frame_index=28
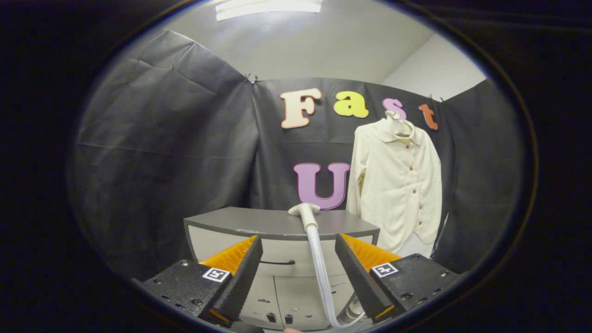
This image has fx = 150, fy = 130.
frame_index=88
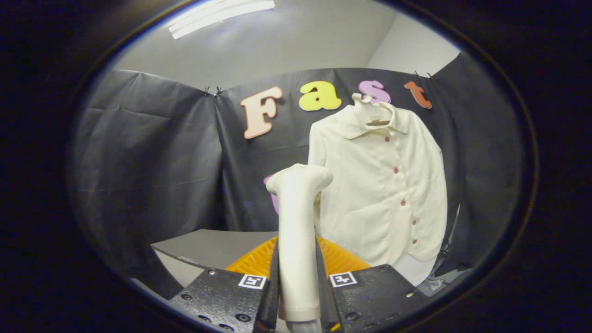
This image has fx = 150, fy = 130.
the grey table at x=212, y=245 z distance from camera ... 0.379m
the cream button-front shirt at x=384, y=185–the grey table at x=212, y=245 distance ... 0.549m
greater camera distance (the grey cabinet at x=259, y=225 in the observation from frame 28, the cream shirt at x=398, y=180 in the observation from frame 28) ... The cream shirt
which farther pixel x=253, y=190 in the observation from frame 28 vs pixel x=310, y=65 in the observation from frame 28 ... Pixel x=310, y=65 in the observation from frame 28
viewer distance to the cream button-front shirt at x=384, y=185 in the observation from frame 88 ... 0.340m
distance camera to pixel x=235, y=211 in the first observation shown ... 0.539m
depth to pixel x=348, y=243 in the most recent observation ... 0.314m
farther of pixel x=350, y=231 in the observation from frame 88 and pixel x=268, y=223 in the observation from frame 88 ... Pixel x=268, y=223 in the observation from frame 88
